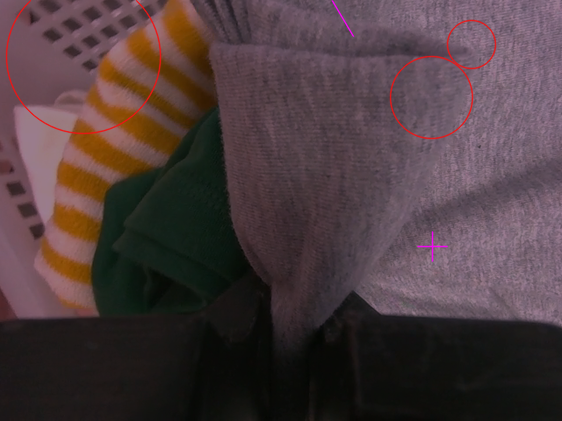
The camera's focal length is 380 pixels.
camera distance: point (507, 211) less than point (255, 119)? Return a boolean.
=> false
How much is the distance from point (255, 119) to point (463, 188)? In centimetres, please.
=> 8.8 centimeters
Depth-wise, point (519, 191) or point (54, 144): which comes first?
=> point (519, 191)
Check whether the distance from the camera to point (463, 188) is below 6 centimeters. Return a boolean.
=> false
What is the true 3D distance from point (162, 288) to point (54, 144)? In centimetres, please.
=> 8.1 centimeters
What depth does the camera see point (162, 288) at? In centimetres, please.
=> 14.7 centimeters
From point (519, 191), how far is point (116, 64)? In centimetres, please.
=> 15.7 centimeters
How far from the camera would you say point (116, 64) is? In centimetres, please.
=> 14.5 centimeters
